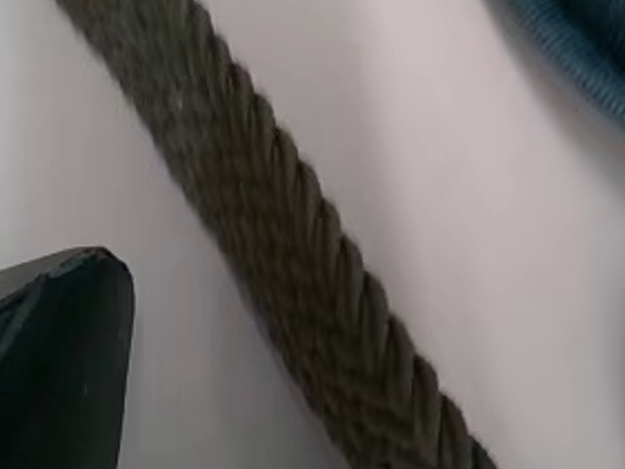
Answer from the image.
> Checking: how far is point x=207, y=347 from my camera right now in centimeters? Roughly is fine. Format: JSON
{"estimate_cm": 11}
> Checking: how far is the dark-brown braided belt near x=296, y=274 from my camera right now in centimeters? Roughly is fine. Format: JSON
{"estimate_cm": 10}
> Checking: how far is point x=379, y=27 from my camera right now in centimeters? Roughly is fine. Format: JSON
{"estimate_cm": 12}
> Checking: how far is point x=50, y=350 from my camera right now in centimeters? Roughly is fine. Format: JSON
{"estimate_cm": 7}
> Checking: how far is point x=192, y=441 from my camera right now in centimeters? Roughly is fine. Format: JSON
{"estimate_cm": 10}
> Checking: how far is point x=165, y=201 from my camera right now in centimeters? Roughly is fine. Format: JSON
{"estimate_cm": 11}
> What's the depth of point x=183, y=254 in this frame in centimeters? Roughly is fine. Format: JSON
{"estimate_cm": 11}
